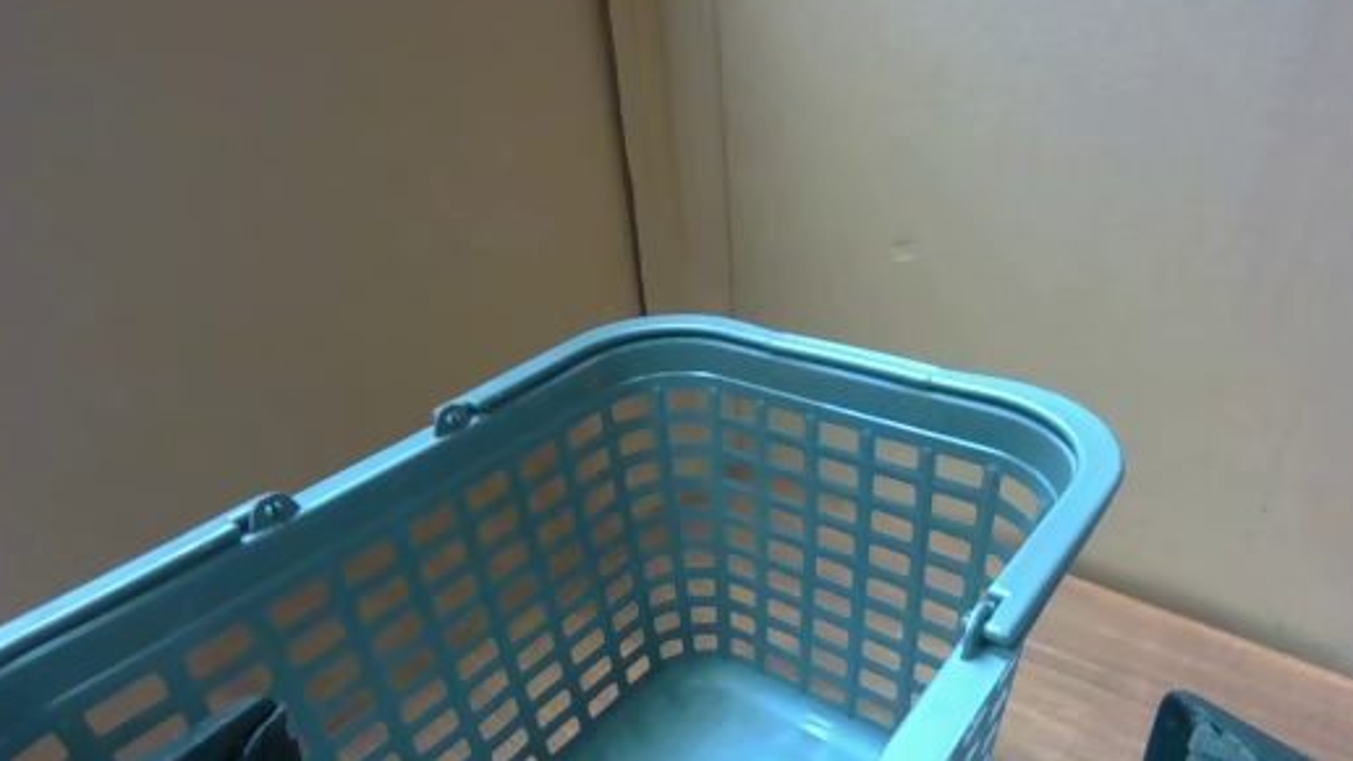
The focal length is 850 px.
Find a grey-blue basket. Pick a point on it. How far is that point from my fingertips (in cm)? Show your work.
Where the fingertips would meet: pixel (715, 741), depth: about 9.5 cm
Grey-blue basket: pixel (632, 623), depth: about 56.6 cm
Forward = object depth - fingertip depth = 56.6 - 9.5 = 47.1 cm
Right of the fingertips: about -6.0 cm
Down from the fingertips: about 8.8 cm
Straight-line distance = sqrt(forward^2 + right^2 + down^2) = sqrt(47.1^2 + (-6.0)^2 + 8.8^2) = 48.3 cm
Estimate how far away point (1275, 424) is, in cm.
57.0
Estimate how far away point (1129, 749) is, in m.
0.556
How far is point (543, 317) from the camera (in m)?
0.689
